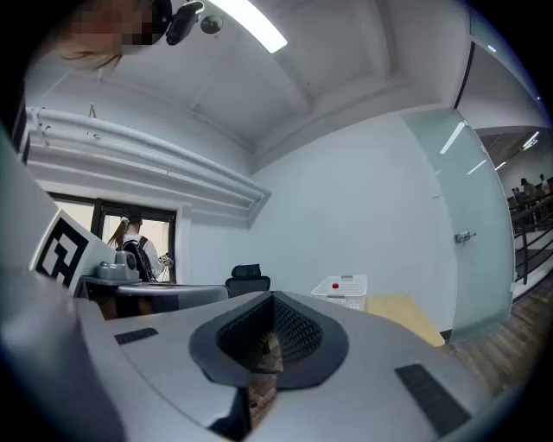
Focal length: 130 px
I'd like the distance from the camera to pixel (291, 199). Around 1670 mm
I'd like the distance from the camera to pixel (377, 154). Around 1087 mm
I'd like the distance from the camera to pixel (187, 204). Around 1335 mm
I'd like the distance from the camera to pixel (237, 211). Around 1925 mm
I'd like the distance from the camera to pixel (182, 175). Around 1153 mm
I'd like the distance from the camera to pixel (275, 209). Around 1811 mm
